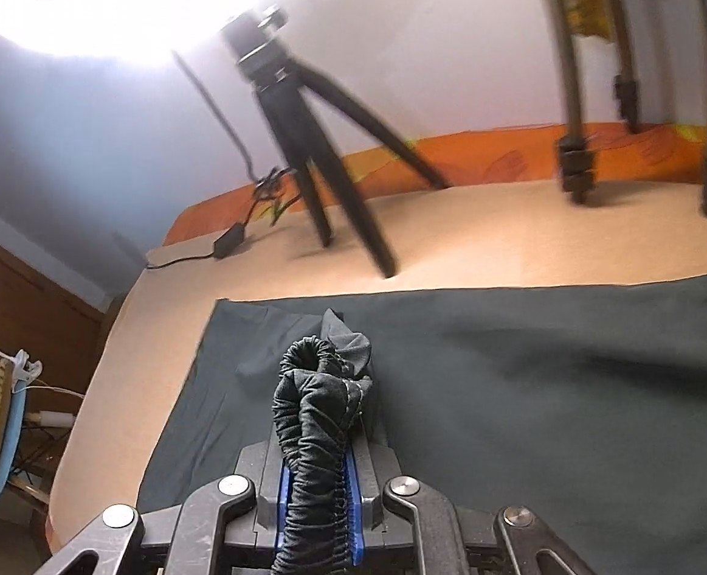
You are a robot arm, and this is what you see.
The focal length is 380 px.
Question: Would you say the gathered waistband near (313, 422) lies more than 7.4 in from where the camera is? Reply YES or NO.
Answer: NO

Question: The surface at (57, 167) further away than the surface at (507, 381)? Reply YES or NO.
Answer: YES

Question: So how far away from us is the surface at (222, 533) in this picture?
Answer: about 2.4 in

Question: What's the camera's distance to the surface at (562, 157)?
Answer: about 8.6 in

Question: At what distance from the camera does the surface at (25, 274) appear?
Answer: about 49.4 in

